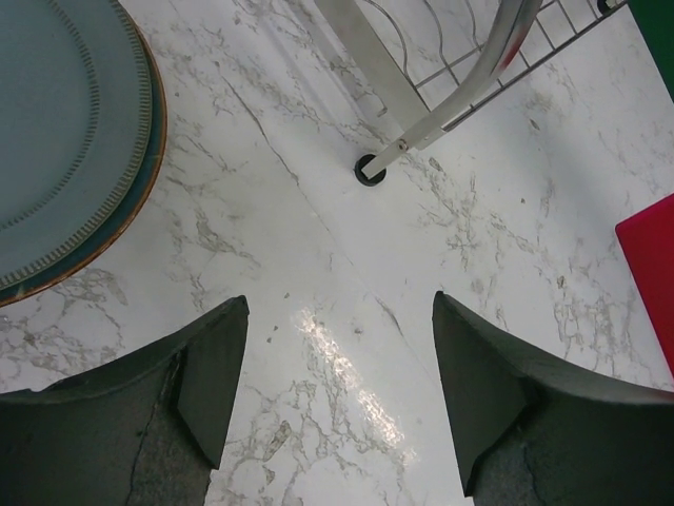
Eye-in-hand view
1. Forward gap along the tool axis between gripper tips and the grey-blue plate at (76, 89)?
13.4 cm
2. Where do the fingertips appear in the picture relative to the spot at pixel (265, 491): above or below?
Above
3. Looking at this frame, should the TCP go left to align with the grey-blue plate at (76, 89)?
Yes
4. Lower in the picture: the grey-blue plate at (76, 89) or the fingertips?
The fingertips
